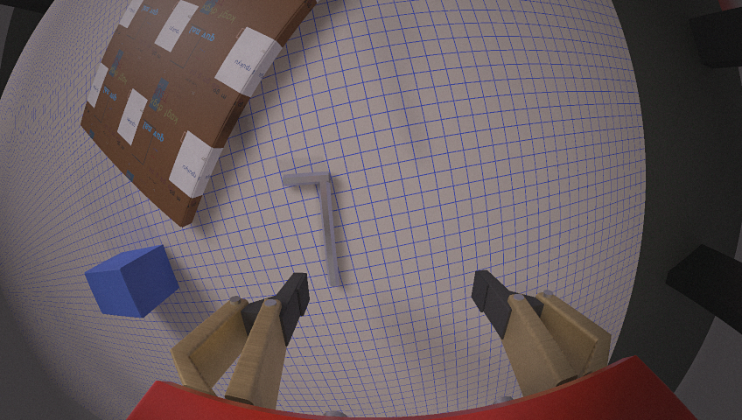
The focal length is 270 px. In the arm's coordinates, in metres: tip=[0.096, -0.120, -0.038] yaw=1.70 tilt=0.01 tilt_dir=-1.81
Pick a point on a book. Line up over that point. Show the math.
Book: at (182, 89)
Spot straight below the gripper: (388, 256)
Offset right in the picture ~ -0.125 m
Offset up in the picture ~ 0.107 m
Picture right, in the arm's axes = (cos(yaw), sin(yaw)) = (cos(1.70), sin(1.70)) = (-0.129, 0.992)
Picture up, in the arm's axes = (-sin(yaw), cos(yaw)) = (-0.992, -0.129)
Move = offset right * picture right + offset up * picture up = -0.125 * (-0.129, 0.992) + 0.107 * (-0.992, -0.129) = (-0.090, -0.138) m
New position = tip + move = (0.096, -0.120) + (-0.090, -0.138) = (0.006, -0.258) m
Distance to move = sqrt((-0.090)**2 + (-0.138)**2) = 0.165 m
Lined up already (within 0.02 m)? 0.165 >= 0.02, so no
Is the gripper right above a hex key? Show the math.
Hex key: at (325, 215)
Spot straight below the gripper: (388, 256)
Offset right in the picture ~ -0.036 m
Offset up in the picture ~ 0.027 m
Picture right, in the arm's axes = (cos(yaw), sin(yaw)) = (cos(1.70), sin(1.70)) = (-0.129, 0.992)
Picture up, in the arm's axes = (-sin(yaw), cos(yaw)) = (-0.992, -0.129)
Move = offset right * picture right + offset up * picture up = -0.036 * (-0.129, 0.992) + 0.027 * (-0.992, -0.129) = (-0.022, -0.039) m
New position = tip + move = (0.096, -0.120) + (-0.022, -0.039) = (0.074, -0.159) m
Distance to move = sqrt((-0.022)**2 + (-0.039)**2) = 0.045 m
Lined up (within 0.02 m)? 0.045 >= 0.02, so no
